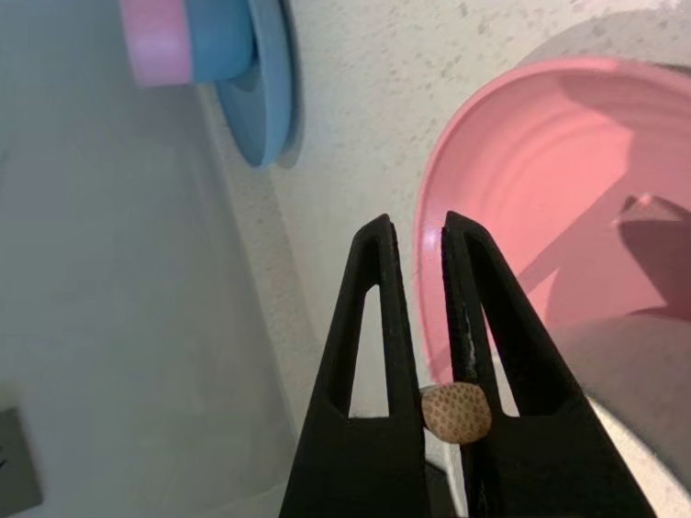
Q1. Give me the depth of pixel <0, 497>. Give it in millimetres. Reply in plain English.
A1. Pixel <0, 497> has a depth from the camera of 485 millimetres.

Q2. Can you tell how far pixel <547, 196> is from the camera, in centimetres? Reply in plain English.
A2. Pixel <547, 196> appears at a camera distance of 19.4 centimetres.

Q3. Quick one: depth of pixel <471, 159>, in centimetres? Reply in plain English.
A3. Pixel <471, 159> sits 21.2 centimetres from the camera.

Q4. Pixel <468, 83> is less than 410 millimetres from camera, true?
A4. yes

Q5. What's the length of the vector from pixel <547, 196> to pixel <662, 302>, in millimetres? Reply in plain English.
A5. Going straight from pixel <547, 196> to pixel <662, 302> covers 49 millimetres.

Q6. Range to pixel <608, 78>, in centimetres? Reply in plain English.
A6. Pixel <608, 78> lies at roughly 14.2 centimetres from the camera.

